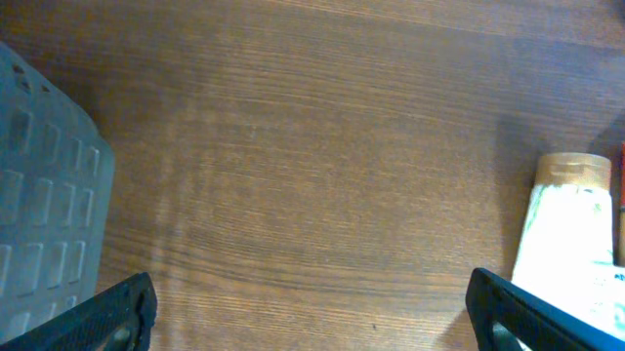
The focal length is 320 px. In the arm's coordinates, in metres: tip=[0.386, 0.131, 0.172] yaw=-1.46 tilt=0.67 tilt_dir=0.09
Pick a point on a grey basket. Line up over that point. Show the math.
Grey basket: at (57, 162)
Spot straight below the gripper: (307, 259)
Gap right in the picture ≈ -0.161 m
Gap up in the picture ≈ 0.062 m
Picture right, in the arm's axes = (cos(yaw), sin(yaw)) = (cos(-1.46), sin(-1.46)) = (0.111, -0.994)
Picture up, in the arm's axes = (-sin(yaw), cos(yaw)) = (0.994, 0.111)
Move = gap right × picture right + gap up × picture up = -0.161 × (0.111, -0.994) + 0.062 × (0.994, 0.111) = (0.044, 0.167) m
Goal = tip + move = (0.386, 0.131) + (0.044, 0.167) = (0.430, 0.298) m
Length of the move = √(0.044² + 0.167²) = 0.173 m
Already lined up (within 0.02 m)? 0.173 ≥ 0.02, so no
